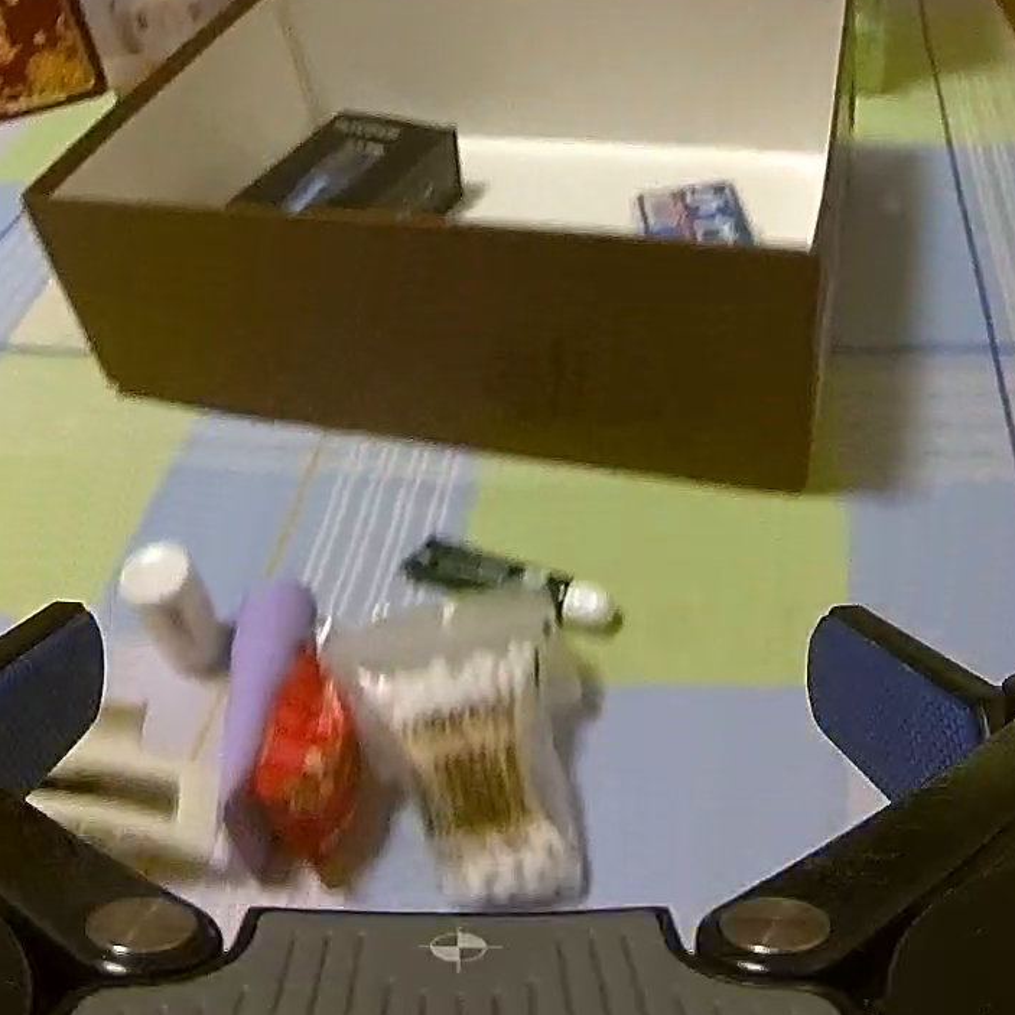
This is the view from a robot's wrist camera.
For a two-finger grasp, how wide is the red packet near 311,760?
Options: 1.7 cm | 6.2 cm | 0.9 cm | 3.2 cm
3.2 cm
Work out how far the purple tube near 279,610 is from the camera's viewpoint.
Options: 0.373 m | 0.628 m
0.373 m
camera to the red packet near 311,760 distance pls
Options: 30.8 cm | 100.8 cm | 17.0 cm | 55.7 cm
30.8 cm
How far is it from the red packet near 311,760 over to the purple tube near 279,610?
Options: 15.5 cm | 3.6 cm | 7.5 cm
7.5 cm
